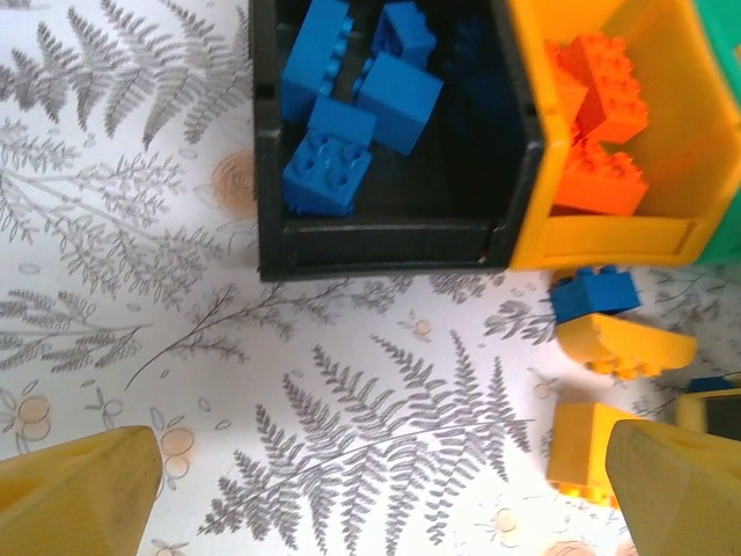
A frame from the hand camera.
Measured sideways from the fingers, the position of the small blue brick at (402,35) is 0.013 metres right.
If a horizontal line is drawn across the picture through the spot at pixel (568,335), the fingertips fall below it.
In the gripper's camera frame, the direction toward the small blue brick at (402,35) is up.
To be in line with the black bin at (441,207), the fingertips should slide 0.036 metres right.
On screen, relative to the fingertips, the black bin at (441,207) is higher.
